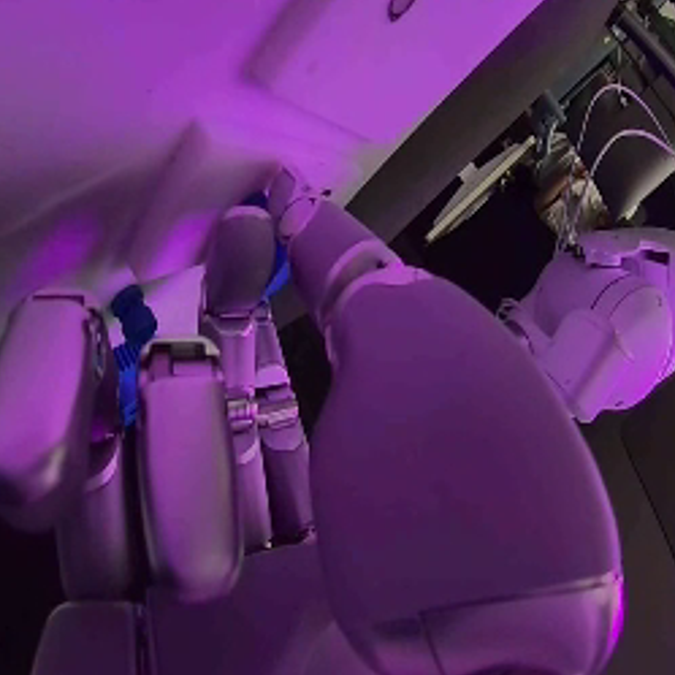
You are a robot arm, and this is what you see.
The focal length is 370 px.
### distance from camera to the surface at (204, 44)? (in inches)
2.7 in

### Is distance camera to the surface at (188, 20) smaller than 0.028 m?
Nope

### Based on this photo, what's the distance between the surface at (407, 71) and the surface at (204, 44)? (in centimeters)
8.9 cm

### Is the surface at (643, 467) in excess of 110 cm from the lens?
Yep

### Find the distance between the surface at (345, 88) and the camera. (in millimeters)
108 mm

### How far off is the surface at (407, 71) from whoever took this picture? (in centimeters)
12.7 cm

